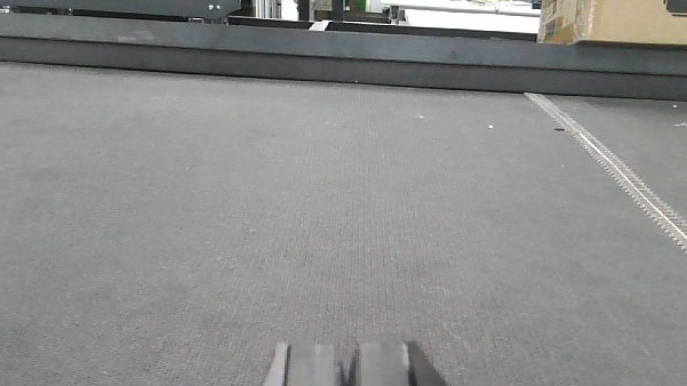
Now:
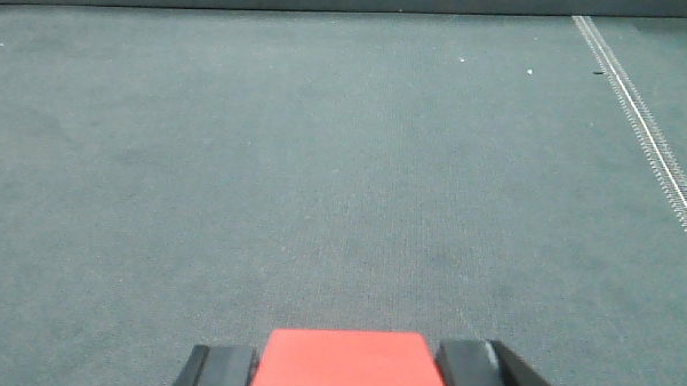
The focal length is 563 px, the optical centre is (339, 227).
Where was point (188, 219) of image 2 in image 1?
[101, 229]
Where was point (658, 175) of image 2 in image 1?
[642, 207]
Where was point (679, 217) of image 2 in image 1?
[676, 241]
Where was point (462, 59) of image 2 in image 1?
[421, 116]
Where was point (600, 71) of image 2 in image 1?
[561, 128]
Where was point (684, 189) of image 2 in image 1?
[673, 218]
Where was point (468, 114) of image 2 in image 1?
[431, 154]
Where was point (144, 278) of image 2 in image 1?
[30, 283]
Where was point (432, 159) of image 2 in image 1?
[396, 187]
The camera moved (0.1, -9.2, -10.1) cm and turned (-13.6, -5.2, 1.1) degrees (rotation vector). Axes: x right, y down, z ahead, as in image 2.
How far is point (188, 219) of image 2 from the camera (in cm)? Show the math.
Match in image 1: (101, 229)
Lens distortion: small
Corrected for the turn = (101, 229) rotated by (13.6, 5.2, -1.1) degrees = (153, 99)
Disparity in y = 99 − 219 = -120 px
Pixels from centre = 99 − 227 = -128 px
Depth = (focal length × move down − pixels from centre × move ahead) / disparity = (563 × (-9.2) − (-128) × (-10.1)) / (-120) = (-5179.6 − 1292.8) / (-120) = -6472.4 / (-120) = 53.9 cm
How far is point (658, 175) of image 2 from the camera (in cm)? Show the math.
Match in image 1: (642, 207)
Lens distortion: small
Corrected for the turn = (642, 207) rotated by (13.6, 5.2, -1.1) degrees = (724, 57)
Disparity in y = 57 − 175 = -118 px
Pixels from centre = 57 − 227 = -170 px
Depth = (focal length × move down − pixels from centre × move ahead) / disparity = (563 × (-9.2) − (-170) × (-10.1)) / (-118) = (-5179.6 − 1717) / (-118) = -6896.6 / (-118) = 58.4 cm
